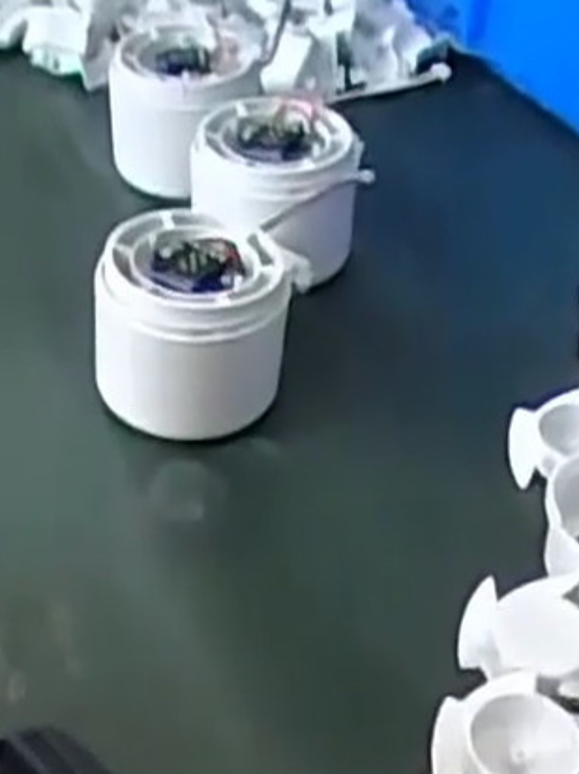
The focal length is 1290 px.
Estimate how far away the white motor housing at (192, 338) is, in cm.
40.0
